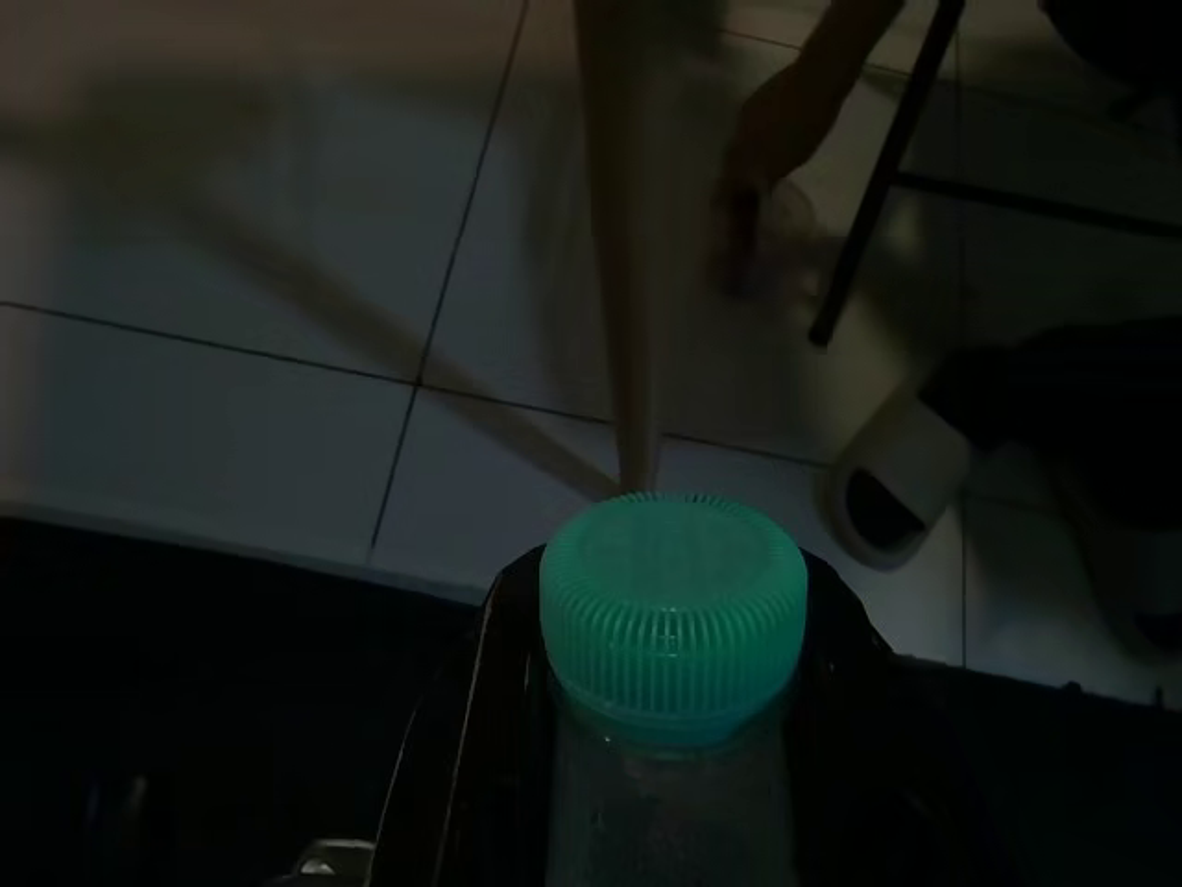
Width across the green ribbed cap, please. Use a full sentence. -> To grasp the green ribbed cap, the gripper must open about 0.025m.
